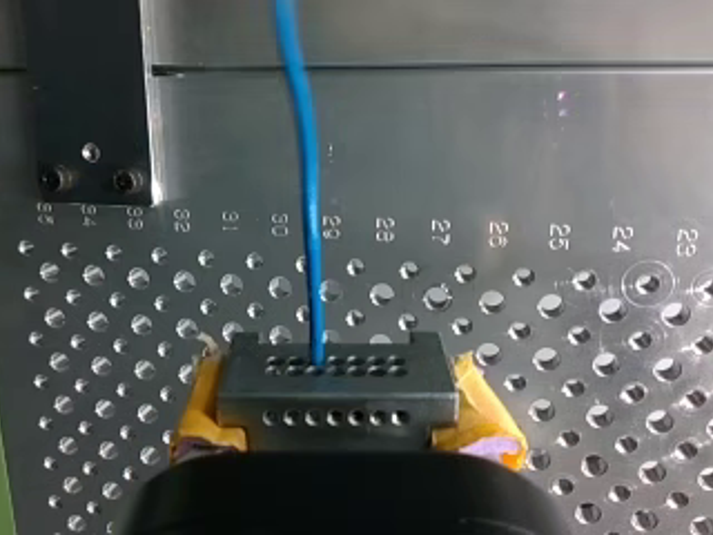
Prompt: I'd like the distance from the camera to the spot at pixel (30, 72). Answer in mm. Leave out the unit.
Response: 254

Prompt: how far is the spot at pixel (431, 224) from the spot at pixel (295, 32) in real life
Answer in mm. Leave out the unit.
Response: 82

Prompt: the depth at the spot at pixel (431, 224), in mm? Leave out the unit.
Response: 242

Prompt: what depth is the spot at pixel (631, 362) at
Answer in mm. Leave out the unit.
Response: 241

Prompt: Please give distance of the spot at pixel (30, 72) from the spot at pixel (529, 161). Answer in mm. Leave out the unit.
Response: 189

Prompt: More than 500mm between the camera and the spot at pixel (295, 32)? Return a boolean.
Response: False

